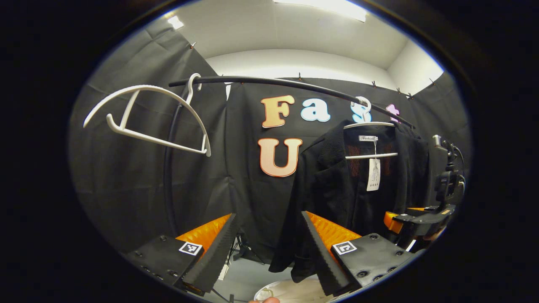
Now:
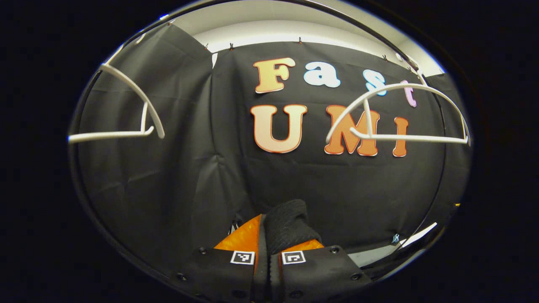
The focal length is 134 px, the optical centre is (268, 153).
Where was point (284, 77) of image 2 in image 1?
[285, 114]
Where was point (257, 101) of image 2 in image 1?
[263, 134]
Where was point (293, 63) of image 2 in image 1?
[292, 100]
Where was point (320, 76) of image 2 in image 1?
[314, 112]
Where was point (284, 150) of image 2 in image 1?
[284, 174]
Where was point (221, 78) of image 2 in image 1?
[234, 111]
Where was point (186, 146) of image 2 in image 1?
[204, 166]
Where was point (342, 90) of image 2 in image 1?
[332, 123]
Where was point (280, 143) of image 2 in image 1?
[280, 169]
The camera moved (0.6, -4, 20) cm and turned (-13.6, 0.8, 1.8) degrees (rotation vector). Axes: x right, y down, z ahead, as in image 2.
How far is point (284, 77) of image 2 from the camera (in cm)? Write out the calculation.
In image 1: (285, 114)
Lens distortion: too large to triangulate
Depth ≈ 74.8 cm
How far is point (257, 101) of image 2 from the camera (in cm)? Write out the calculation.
In image 1: (263, 134)
Lens distortion: too large to triangulate
Depth ≈ 82.2 cm
